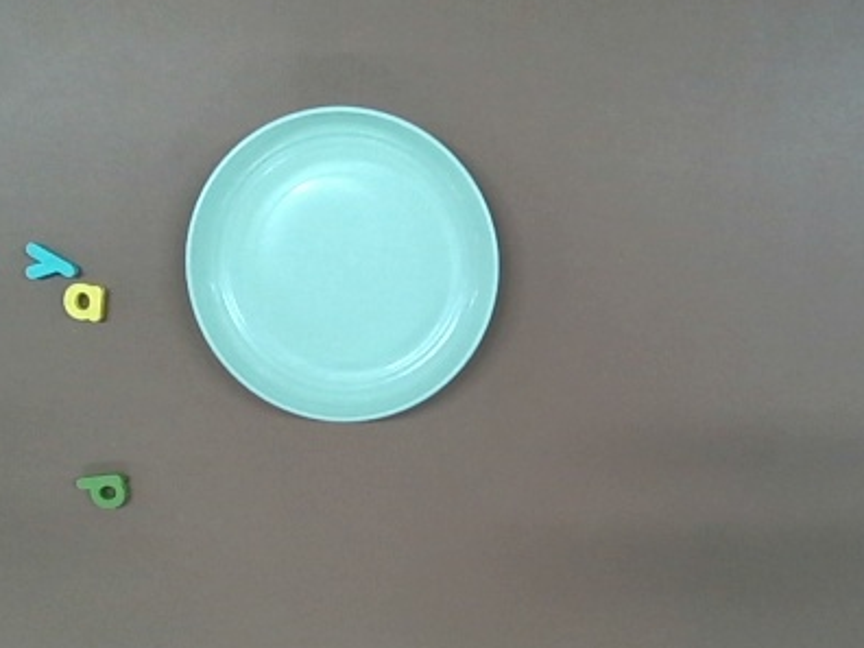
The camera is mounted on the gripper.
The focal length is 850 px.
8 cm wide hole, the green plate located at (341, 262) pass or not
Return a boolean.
False
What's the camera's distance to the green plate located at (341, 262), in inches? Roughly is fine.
22 in.
